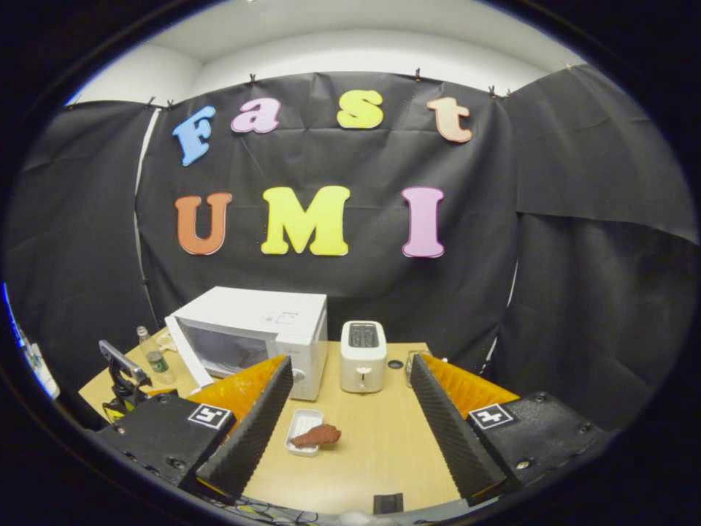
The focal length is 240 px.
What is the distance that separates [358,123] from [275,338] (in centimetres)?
96.8

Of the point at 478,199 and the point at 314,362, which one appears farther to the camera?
the point at 478,199

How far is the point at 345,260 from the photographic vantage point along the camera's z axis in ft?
3.08

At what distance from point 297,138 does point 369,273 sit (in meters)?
0.73

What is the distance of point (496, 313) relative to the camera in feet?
2.97

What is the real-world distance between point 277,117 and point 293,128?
0.393ft

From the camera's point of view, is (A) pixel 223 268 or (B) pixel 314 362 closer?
(B) pixel 314 362

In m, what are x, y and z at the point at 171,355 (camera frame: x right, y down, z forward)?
(-0.637, 0.370, 0.590)

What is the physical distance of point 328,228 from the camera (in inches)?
36.69

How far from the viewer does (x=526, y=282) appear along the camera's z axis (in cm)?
76.8

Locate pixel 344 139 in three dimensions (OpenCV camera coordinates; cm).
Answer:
(-2.3, -58.7, 85.8)

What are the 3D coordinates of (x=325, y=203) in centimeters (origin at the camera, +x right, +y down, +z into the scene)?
(-10.1, -27.5, 91.9)

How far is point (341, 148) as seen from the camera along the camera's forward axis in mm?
868

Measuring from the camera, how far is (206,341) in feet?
2.02

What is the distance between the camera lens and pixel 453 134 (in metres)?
0.81

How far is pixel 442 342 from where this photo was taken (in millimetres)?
958

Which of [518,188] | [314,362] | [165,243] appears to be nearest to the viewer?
[314,362]

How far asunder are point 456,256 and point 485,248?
143 mm

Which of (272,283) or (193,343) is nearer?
(193,343)

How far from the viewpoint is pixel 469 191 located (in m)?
0.84

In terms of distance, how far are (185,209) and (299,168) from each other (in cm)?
59.7

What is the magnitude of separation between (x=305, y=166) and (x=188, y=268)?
78.1 cm

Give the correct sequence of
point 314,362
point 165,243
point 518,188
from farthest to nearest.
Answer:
1. point 165,243
2. point 518,188
3. point 314,362
